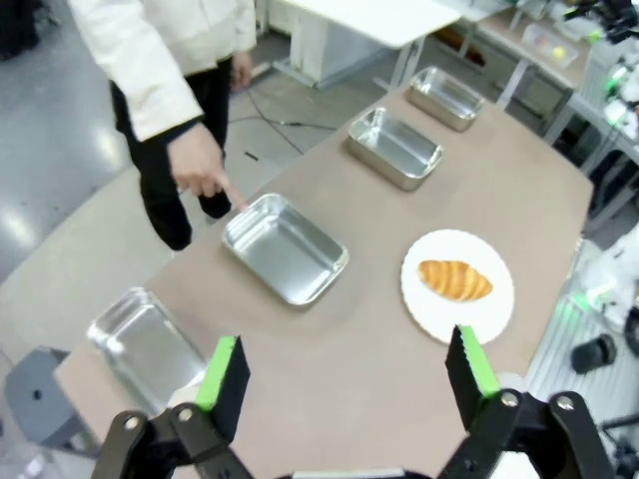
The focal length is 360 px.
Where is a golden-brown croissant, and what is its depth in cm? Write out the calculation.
Pixel: (453, 279)
Opposite edges: (455, 260), (455, 299)
Span in the image = 299 − 260 = 39 px
Physical span ≈ 6.7 cm
Depth = focal length × physical span / span in the image = 360 × 6.7 / 39 = 61.8 cm
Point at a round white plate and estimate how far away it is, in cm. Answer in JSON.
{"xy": [435, 313], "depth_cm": 58.4}
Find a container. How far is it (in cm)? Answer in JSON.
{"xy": [404, 145], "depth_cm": 77.0}
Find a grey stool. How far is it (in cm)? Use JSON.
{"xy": [47, 419], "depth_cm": 74.3}
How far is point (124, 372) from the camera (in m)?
0.47
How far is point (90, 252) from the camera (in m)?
1.50
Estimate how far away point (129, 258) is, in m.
1.51
